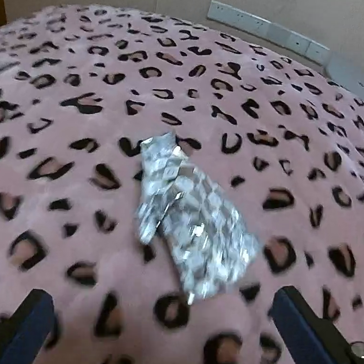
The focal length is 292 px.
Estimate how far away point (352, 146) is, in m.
0.375
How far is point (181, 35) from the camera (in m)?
0.460
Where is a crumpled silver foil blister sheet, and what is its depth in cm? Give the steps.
Position in the image: (193, 218)
Endpoints: (141, 164), (234, 284)
Size in pixels = sqrt((234 - 141)**2 + (284 - 164)**2) = 152 px
Physical size ~ 11.4 cm
Distance from the camera = focal length * physical size / size in pixels = 292 * 11.4 / 152 = 21.9 cm
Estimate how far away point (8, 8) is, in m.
1.173
